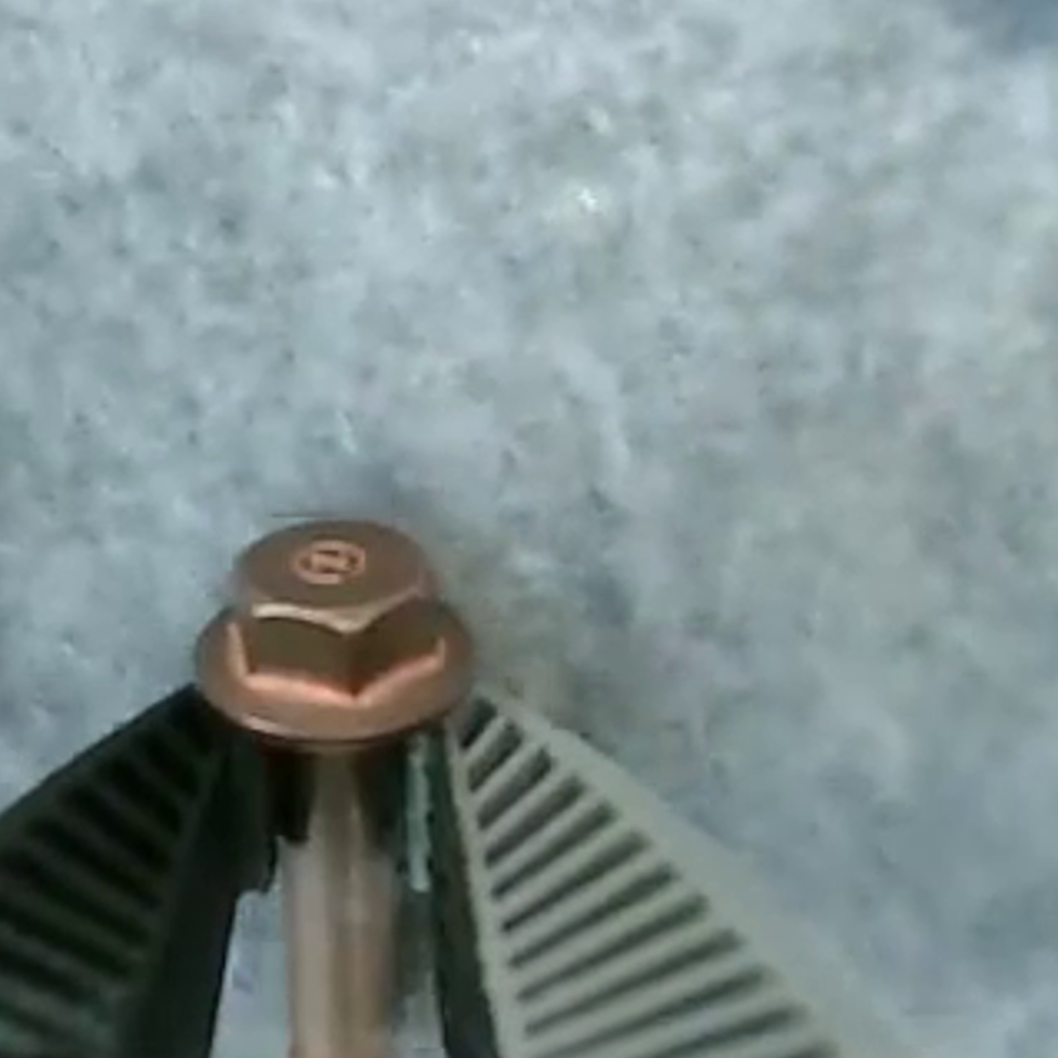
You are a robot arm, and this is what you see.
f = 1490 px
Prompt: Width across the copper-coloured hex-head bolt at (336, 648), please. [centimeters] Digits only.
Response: 1.9

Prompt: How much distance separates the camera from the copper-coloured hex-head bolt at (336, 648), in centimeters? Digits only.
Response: 10.2

